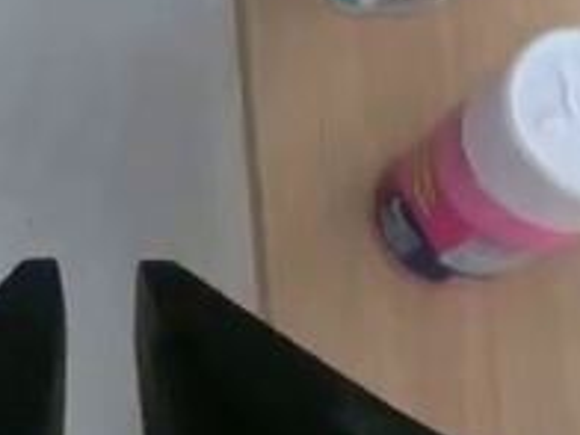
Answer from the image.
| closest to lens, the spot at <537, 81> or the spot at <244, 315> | the spot at <244, 315> |
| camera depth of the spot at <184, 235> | 411 millimetres |
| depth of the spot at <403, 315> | 265 millimetres |
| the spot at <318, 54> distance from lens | 282 millimetres |
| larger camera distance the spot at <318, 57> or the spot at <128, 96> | the spot at <128, 96> |
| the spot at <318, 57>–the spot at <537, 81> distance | 90 millimetres |
